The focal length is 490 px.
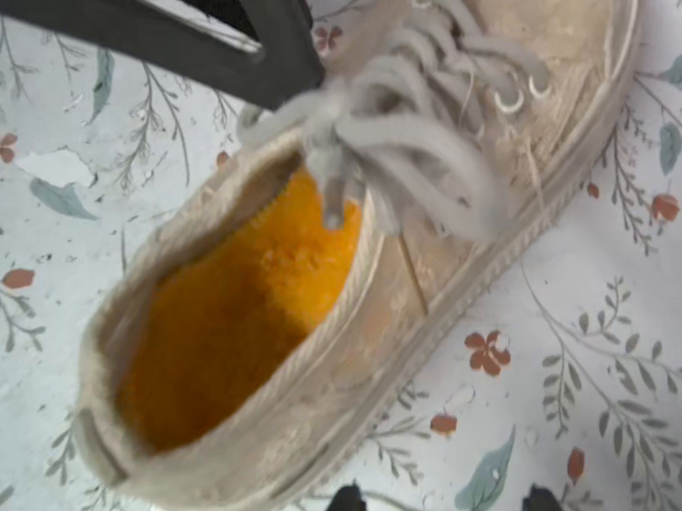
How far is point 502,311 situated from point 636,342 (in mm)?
53

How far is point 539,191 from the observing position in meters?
0.155

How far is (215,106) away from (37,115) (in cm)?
7.3

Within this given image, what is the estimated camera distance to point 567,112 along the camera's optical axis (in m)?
0.152

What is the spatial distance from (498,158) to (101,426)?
117mm

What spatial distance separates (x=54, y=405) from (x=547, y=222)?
193mm

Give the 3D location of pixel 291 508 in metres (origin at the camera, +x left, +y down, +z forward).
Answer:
(0.015, 0.082, 0.181)

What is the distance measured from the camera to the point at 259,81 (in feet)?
0.428

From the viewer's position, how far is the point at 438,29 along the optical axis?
145 millimetres

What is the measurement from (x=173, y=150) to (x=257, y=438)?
0.138 m

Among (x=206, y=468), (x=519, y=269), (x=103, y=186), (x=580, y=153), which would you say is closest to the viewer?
(x=206, y=468)

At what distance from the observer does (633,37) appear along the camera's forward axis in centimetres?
15.8

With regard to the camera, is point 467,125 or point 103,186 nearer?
point 467,125

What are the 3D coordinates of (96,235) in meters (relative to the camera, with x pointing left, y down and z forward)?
(0.092, -0.008, 0.219)

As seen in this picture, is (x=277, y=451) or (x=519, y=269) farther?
(x=519, y=269)

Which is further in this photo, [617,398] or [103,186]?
[103,186]

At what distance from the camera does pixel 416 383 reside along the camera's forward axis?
18.3 cm

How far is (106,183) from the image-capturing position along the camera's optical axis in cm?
22.4

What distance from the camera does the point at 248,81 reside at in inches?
5.12

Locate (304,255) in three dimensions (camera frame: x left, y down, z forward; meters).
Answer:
(0.009, 0.000, 0.142)

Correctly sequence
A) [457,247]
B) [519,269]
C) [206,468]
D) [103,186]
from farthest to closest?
[103,186]
[519,269]
[457,247]
[206,468]

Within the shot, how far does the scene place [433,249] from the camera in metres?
0.134

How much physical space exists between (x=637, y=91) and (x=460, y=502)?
6.94 inches
